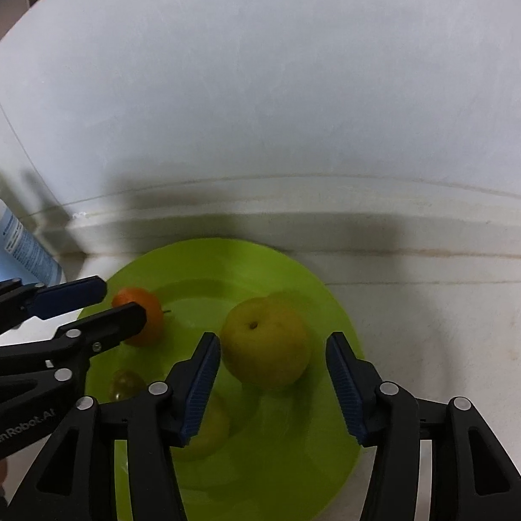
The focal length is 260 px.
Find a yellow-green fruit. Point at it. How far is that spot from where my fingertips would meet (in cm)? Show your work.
Where the fingertips would meet: at (274, 339), depth: about 12.9 cm
Yellow-green fruit: at (266, 342), depth: about 11.2 cm
Ahead = object depth - fingertip depth = 11.2 - 12.9 = -1.7 cm
Right of the fingertips: about -0.4 cm
Down from the fingertips: about -0.3 cm
Distance = sqrt(ahead^2 + right^2 + down^2) = sqrt((-1.7)^2 + (-0.4)^2 + (-0.3)^2) = 1.8 cm
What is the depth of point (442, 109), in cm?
11.0
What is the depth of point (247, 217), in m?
0.185
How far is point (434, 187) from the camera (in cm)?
15.8
